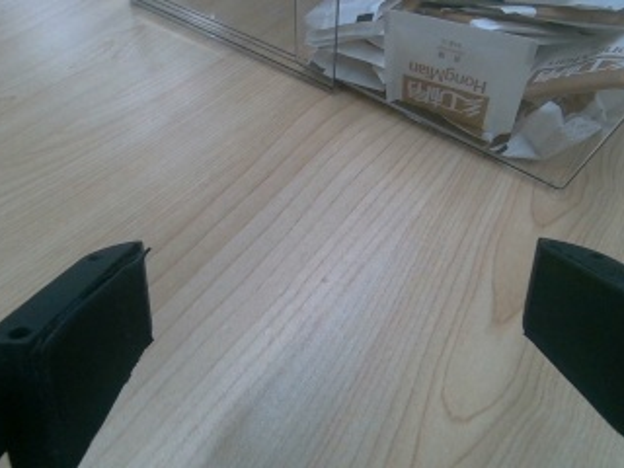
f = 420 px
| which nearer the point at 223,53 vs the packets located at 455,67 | the packets located at 455,67 |
